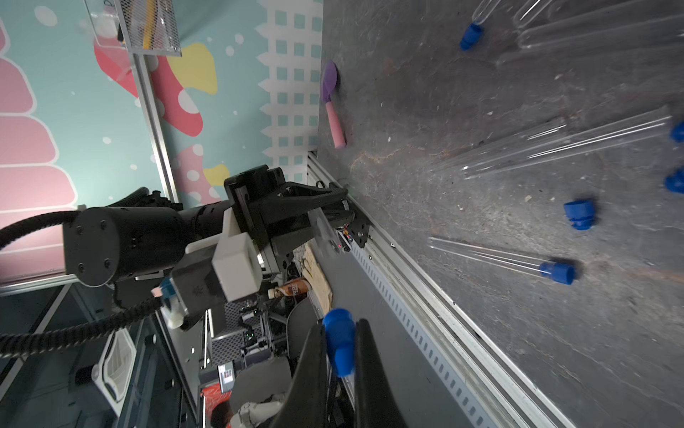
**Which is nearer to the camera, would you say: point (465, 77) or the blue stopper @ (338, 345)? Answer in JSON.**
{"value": "blue stopper @ (338, 345)"}

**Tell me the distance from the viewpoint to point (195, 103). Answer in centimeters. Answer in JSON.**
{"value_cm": 62.9}

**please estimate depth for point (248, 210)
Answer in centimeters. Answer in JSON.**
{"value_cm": 21.9}

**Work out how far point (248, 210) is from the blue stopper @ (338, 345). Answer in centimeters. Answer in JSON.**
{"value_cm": 16.4}

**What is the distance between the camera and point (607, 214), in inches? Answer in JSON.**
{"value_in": 7.2}

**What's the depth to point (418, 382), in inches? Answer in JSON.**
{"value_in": 16.5}

